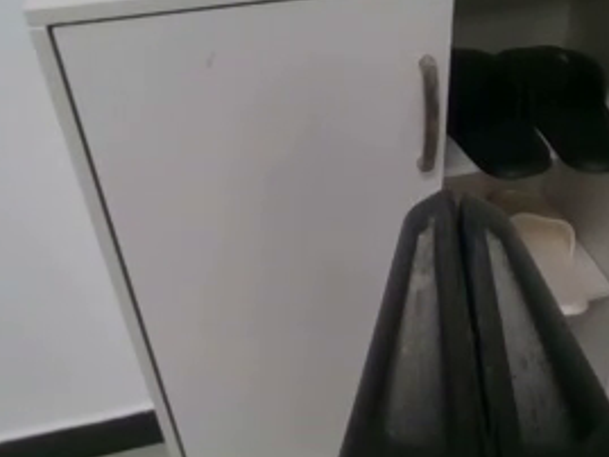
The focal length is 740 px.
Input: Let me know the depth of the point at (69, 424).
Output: Approximately 38 inches.
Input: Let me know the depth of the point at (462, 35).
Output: Approximately 29 inches.
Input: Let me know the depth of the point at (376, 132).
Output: Approximately 19 inches.
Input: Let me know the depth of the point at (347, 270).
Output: Approximately 22 inches.
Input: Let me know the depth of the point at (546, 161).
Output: Approximately 23 inches.
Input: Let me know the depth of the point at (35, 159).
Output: Approximately 29 inches.
